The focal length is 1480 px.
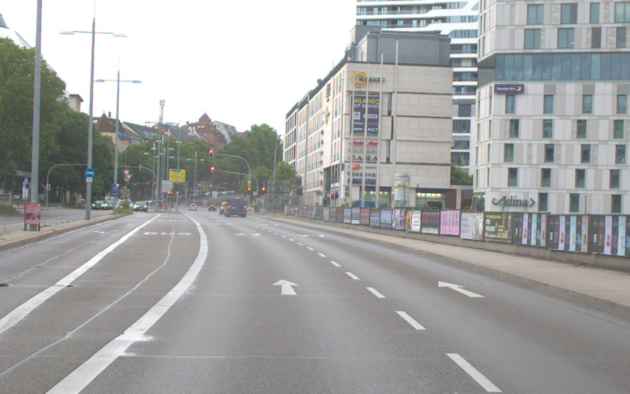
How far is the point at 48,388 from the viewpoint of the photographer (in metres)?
12.4

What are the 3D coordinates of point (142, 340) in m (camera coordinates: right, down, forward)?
(-2.00, 1.64, 17.16)

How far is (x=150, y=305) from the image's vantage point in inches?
899

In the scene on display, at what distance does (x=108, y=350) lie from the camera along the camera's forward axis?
15.8m

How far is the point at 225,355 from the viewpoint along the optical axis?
609 inches

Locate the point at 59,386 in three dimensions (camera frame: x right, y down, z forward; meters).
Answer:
(-2.18, 1.61, 12.67)

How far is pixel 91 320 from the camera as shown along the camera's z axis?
1976 centimetres

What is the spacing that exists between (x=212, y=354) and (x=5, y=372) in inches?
105

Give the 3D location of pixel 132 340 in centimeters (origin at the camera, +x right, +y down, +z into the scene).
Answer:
(-212, 165, 1719)

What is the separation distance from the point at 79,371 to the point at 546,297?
1467cm

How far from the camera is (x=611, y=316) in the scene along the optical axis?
22150 mm

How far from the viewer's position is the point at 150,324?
1918 centimetres

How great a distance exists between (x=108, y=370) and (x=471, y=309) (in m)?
10.0

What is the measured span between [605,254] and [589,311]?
1098 centimetres

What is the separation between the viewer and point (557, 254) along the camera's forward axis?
38639 millimetres

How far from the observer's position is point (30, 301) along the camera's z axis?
76.3 feet
